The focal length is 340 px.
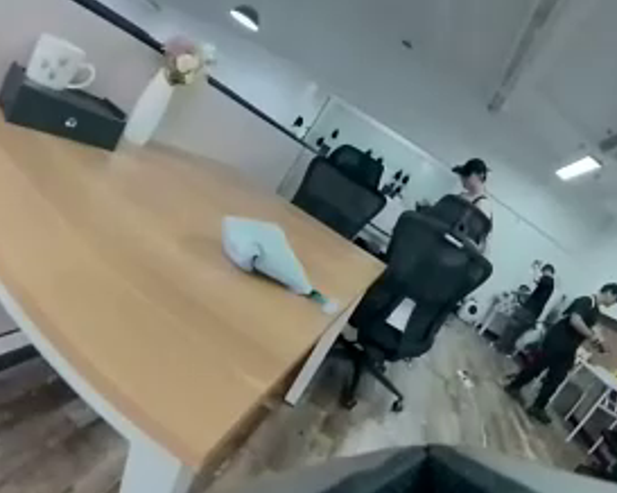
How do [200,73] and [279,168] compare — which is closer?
[200,73]

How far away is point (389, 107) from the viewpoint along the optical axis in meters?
5.205

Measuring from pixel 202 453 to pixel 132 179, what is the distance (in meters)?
0.565

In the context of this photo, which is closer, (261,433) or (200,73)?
(200,73)

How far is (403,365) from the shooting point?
2.368 metres

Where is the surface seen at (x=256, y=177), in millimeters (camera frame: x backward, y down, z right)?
(-1732, -336, -259)

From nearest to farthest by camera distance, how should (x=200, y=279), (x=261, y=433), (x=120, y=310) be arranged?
1. (x=120, y=310)
2. (x=200, y=279)
3. (x=261, y=433)

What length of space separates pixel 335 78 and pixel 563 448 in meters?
5.915

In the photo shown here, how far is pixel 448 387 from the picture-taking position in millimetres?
2333

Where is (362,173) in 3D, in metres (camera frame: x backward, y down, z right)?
(-1.974, -0.432, 0.302)

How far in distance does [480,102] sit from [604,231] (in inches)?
113.42

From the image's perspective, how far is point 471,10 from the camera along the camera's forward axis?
3.204 m

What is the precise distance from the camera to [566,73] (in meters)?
2.867

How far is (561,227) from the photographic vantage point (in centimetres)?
419.1

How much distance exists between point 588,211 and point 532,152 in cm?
130.4

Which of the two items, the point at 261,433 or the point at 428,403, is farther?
the point at 428,403

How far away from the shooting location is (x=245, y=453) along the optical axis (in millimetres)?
1093

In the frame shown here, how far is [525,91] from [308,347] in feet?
16.154

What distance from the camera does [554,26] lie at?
91.90 inches

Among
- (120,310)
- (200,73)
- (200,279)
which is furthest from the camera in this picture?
(200,73)

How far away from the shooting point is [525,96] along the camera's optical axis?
3.861 metres

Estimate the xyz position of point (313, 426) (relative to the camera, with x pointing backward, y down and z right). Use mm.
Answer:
(-1368, 762, -14)

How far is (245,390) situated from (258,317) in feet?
0.478
